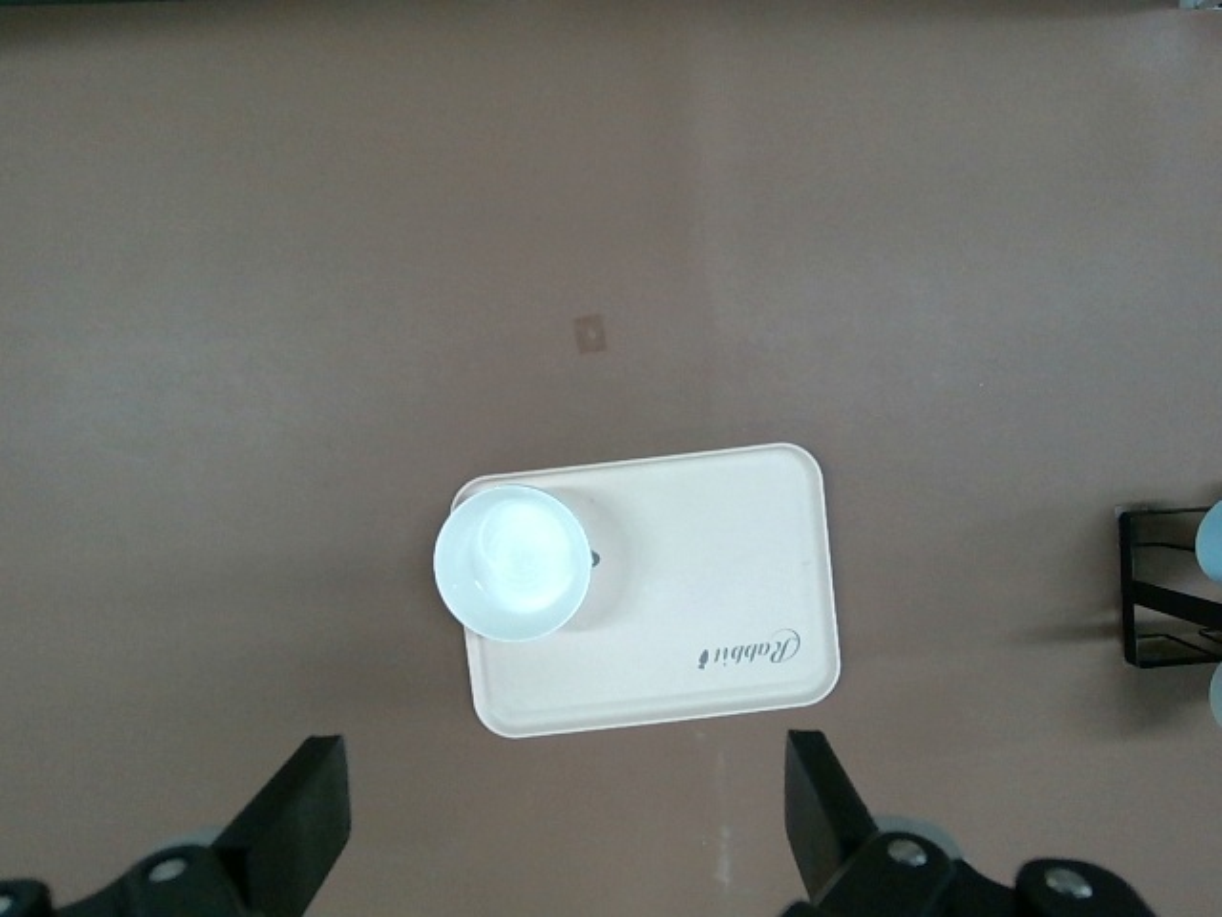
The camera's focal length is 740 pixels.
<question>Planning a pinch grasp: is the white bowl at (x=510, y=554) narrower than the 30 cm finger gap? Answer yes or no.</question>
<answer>yes</answer>
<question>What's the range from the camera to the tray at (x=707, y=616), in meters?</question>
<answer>approx. 0.616 m</answer>
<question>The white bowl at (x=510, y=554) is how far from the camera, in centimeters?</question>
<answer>approx. 59.5 cm</answer>
